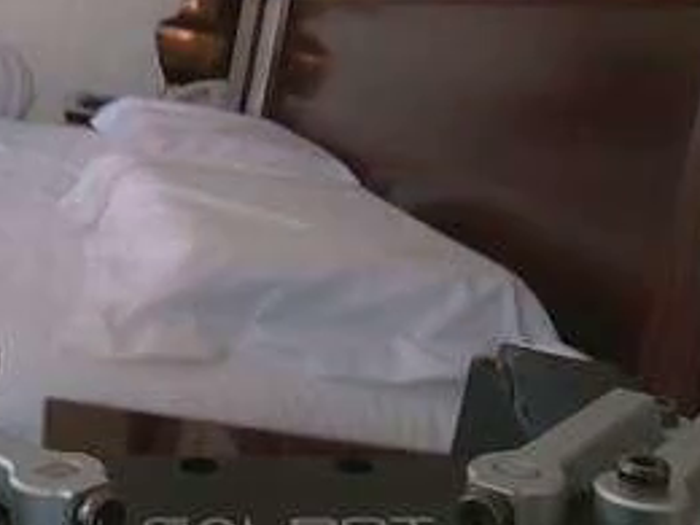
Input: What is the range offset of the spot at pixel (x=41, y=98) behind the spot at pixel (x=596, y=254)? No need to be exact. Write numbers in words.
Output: three thousand seventy-one millimetres
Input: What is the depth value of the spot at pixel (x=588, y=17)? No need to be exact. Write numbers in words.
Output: one thousand one hundred sixty-five millimetres
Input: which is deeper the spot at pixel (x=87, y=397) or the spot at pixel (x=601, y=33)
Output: the spot at pixel (x=601, y=33)
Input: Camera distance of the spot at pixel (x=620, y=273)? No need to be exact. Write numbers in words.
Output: one thousand fifty-five millimetres
